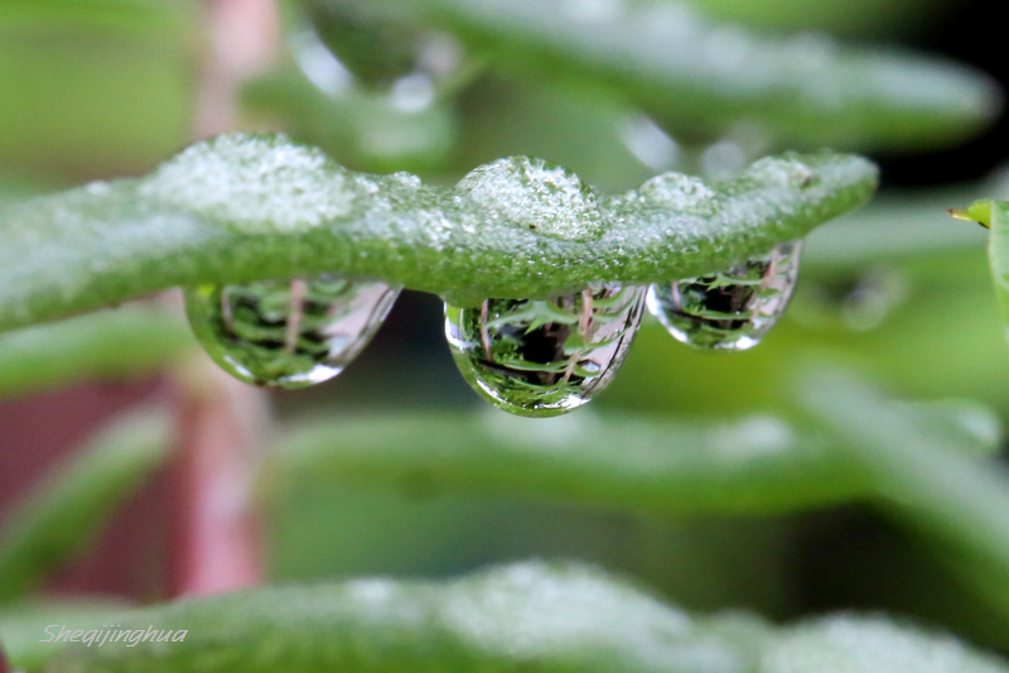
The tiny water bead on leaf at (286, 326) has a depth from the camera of 28 mm.
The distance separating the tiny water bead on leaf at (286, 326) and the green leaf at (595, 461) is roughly 14 mm.
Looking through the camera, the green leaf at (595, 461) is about 40 mm away.
